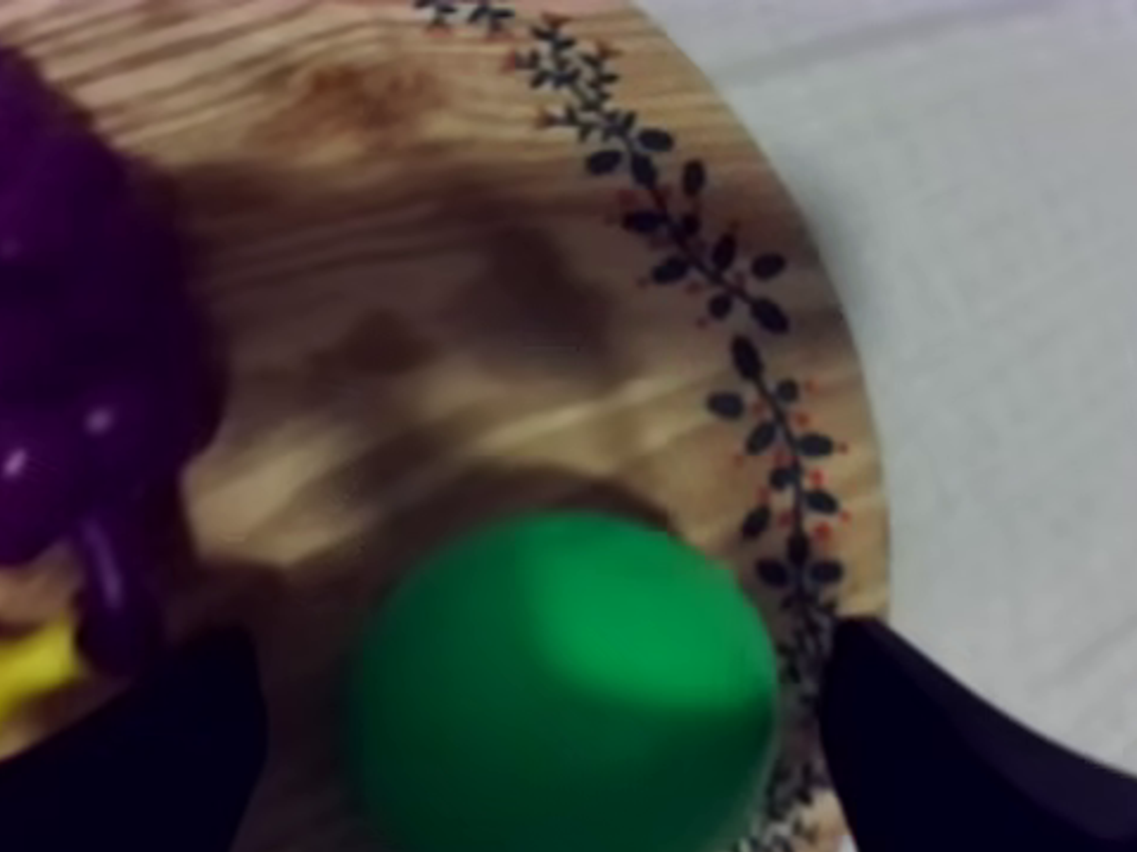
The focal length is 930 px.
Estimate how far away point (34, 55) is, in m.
0.14
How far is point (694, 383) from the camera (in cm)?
17.0
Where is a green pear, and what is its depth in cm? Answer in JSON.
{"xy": [563, 703], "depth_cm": 11.2}
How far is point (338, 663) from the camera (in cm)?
15.7
